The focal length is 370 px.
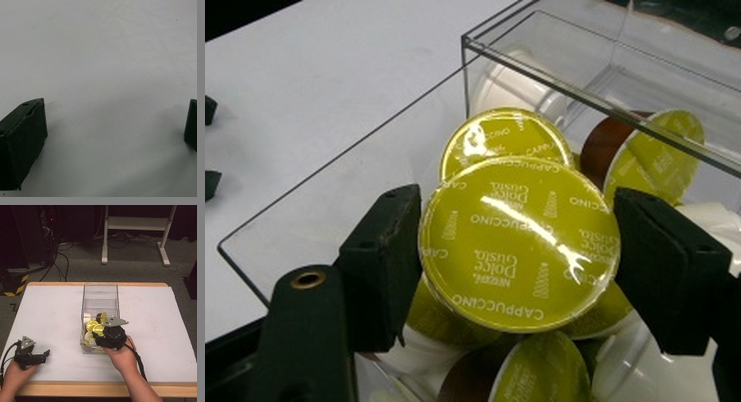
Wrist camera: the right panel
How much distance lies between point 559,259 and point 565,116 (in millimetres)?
107

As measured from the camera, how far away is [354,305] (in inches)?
2.85

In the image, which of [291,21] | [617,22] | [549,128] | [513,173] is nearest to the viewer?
[513,173]

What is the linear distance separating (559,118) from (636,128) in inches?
2.08

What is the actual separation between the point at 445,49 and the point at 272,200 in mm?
206

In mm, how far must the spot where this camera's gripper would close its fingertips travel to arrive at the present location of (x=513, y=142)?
41

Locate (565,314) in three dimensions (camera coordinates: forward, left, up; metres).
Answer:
(0.082, -0.021, -0.026)

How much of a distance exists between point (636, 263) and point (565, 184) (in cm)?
2.5

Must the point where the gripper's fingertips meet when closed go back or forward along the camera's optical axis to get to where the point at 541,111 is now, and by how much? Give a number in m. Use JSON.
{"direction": "forward", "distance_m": 0.050}

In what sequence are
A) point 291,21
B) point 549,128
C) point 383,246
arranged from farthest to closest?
1. point 291,21
2. point 549,128
3. point 383,246

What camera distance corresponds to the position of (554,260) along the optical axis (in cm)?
8.6

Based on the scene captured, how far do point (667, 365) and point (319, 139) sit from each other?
0.269 m

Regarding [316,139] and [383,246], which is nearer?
[383,246]

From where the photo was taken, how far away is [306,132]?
288 millimetres

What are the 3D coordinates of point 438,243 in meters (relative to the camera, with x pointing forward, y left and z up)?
(0.089, 0.008, -0.010)

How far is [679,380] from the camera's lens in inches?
3.55

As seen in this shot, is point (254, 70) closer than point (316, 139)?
No

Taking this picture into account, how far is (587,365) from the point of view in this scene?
0.383ft

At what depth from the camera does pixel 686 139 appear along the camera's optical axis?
11.4 cm

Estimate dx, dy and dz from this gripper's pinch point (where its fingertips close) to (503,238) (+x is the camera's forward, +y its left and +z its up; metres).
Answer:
(-0.024, 0.005, -0.003)

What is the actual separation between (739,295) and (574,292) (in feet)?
0.105

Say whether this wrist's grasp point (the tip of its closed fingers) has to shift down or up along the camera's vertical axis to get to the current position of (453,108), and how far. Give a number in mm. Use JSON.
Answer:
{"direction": "up", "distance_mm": 48}

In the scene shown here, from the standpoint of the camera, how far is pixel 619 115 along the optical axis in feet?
0.405

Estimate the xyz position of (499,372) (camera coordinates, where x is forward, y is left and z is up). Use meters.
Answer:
(0.090, -0.007, -0.043)

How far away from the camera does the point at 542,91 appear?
0.161m

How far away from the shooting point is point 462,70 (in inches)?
6.23
